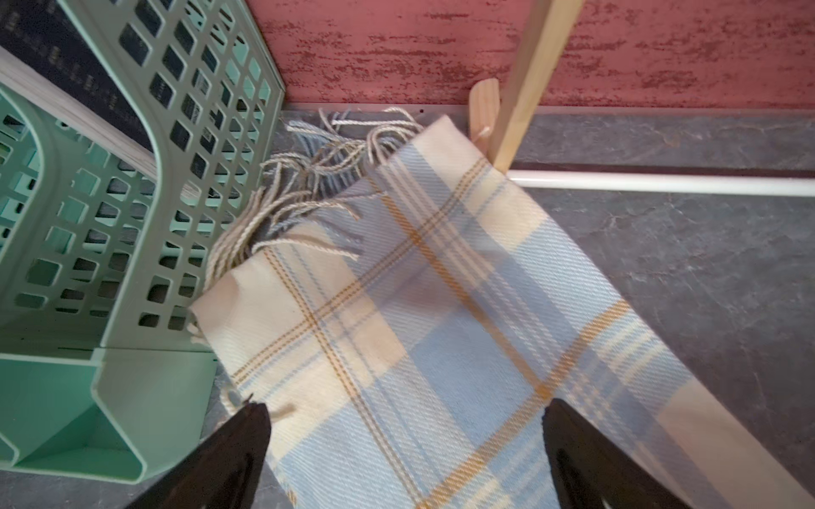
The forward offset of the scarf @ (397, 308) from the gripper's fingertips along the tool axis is 119 millimetres.
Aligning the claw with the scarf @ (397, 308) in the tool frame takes 5 millimetres left and 50 millimetres down.
